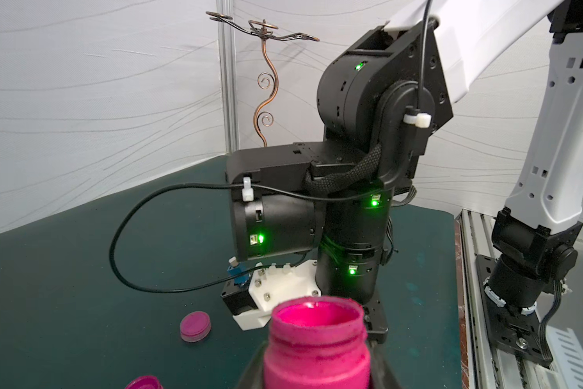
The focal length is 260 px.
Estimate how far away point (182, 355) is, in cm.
28.9
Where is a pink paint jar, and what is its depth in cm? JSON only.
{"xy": [324, 373], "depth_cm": 7.3}
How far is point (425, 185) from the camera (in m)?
0.694
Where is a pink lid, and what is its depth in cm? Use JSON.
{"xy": [197, 322], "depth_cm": 31.4}
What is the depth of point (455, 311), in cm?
38.5
